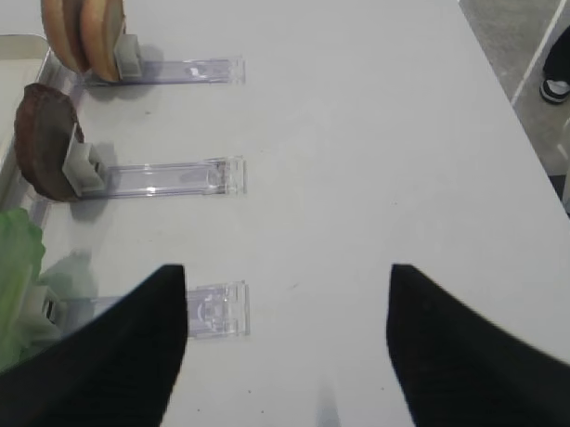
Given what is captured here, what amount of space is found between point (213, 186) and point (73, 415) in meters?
0.316

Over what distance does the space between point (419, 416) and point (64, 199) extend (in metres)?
0.301

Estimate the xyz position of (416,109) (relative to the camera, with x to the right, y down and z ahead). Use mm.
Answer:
(129, -103, 442)

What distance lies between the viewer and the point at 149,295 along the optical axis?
9.8 cm

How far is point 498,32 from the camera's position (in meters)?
1.798

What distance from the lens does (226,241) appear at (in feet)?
1.117

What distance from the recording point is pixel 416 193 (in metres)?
0.380

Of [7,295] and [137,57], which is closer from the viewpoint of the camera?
[7,295]

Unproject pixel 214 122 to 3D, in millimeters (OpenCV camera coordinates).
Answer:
(-65, -84, 417)

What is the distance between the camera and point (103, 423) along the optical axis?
70 millimetres

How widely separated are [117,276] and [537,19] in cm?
210.5

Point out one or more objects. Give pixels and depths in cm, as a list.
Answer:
- table (379, 131): 42.2 cm

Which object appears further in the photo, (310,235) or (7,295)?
(310,235)

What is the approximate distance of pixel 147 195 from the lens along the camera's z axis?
362mm

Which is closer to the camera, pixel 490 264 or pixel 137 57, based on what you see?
pixel 490 264

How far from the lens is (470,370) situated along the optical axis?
3.00 inches

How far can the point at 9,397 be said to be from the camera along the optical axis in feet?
0.200

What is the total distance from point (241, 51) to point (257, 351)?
32.2cm
